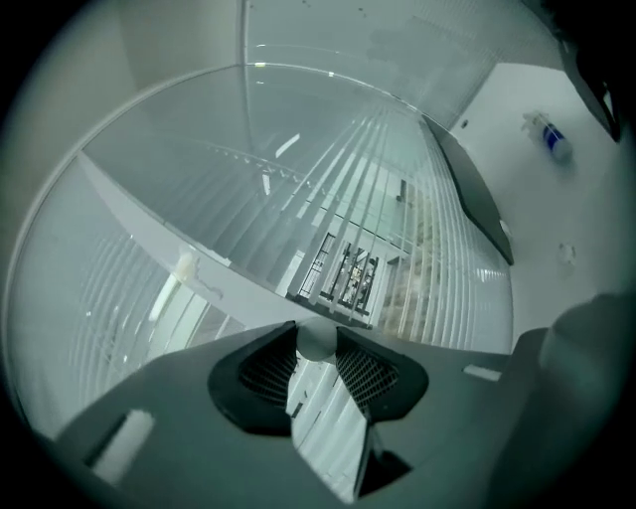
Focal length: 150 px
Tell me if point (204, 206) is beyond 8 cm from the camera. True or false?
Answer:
True
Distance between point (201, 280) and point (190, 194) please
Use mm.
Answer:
It comes to 135 mm.
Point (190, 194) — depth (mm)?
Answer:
I'd say 158 mm.
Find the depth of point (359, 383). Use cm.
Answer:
6.5 cm from the camera.
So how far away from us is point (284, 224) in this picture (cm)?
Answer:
Point (284, 224) sits about 16.4 cm away.
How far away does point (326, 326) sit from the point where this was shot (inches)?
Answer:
About 3.9 in.
